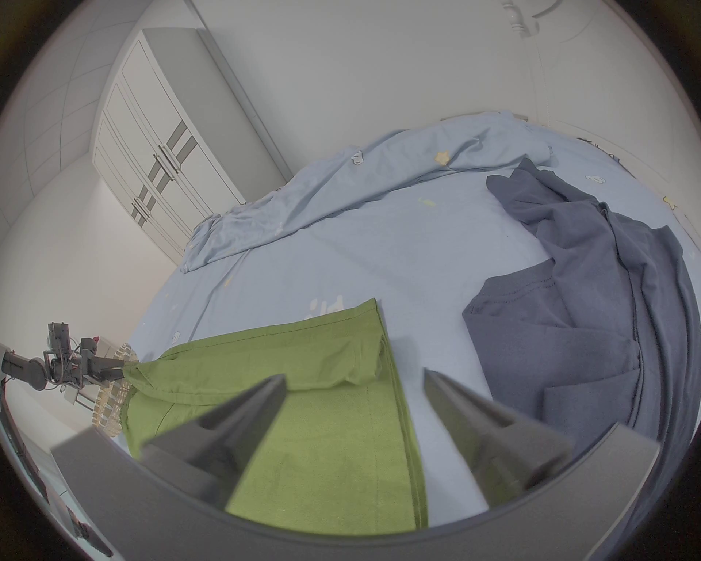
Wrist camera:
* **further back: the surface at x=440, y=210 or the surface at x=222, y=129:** The surface at x=222, y=129
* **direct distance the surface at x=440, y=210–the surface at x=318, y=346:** 25.1 cm
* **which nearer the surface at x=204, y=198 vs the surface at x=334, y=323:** The surface at x=334, y=323
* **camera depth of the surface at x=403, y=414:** 11.4 cm
